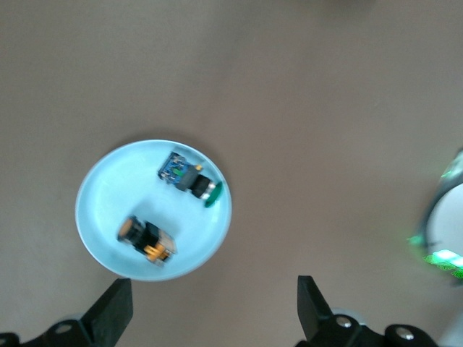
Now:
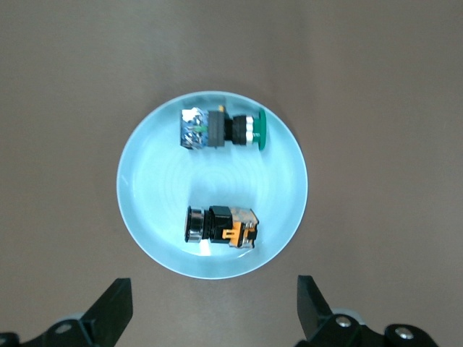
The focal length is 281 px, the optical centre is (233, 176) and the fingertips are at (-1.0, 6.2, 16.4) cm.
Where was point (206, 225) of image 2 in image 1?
[141, 238]
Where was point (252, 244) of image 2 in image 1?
[161, 264]
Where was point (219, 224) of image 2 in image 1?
[150, 241]
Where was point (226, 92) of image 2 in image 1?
[208, 158]
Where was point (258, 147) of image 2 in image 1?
[204, 203]
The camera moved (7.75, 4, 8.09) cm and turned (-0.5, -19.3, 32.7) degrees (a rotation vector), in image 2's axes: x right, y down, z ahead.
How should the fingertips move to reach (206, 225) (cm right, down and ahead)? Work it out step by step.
In image 1: (141, 238)
Lens distortion: small
With the camera's turn undone = (141, 238) rotated by (0.5, 19.3, -32.7) degrees = (279, 246)
Parallax in x = 279 - 206 = 73 px
Pixels from centre = 279 - 233 = 46 px
Depth = (focal length * move right - pixels from centre * move ahead) / parallax = (281 * 7.75 - 46 * 8.09) / 73 = (2177.75 - 372.14) / 73 = 1805.61 / 73 = 24.7 cm
Right of the camera = (x - centre x) * depth / focal length = (206 - 233) * 24.7 / 281 = -2.4 cm
Down from the camera = (y - centre y) * depth / focal length = (225 - 176) * 24.7 / 281 = 4.3 cm
Offset = (right, down, depth) - fingertips = (-2.4, 4.3, 24.7) - (-1.0, 6.2, 16.4) = (-1.4, -1.9, 8.3) cm
Is that point where the fingertips would close? no
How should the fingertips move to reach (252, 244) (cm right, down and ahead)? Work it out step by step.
In image 1: (161, 264)
Lens distortion: small
With the camera's turn undone = (161, 264) rotated by (0.5, 19.3, -32.7) degrees = (310, 260)
Parallax in x = 310 - 252 = 58 px
Pixels from centre = 310 - 233 = 77 px
Depth = (focal length * move right - pixels from centre * move ahead) / parallax = (281 * 7.75 - 77 * 8.09) / 58 = (2177.75 - 622.93) / 58 = 1554.82 / 58 = 26.8 cm
Right of the camera = (x - centre x) * depth / focal length = (252 - 233) * 26.8 / 281 = 1.8 cm
Down from the camera = (y - centre y) * depth / focal length = (244 - 176) * 26.8 / 281 = 6.5 cm
Offset = (right, down, depth) - fingertips = (1.8, 6.5, 26.8) - (-1.0, 6.2, 16.4) = (2.8, 0.3, 10.4) cm
Is that point where the fingertips would close? no
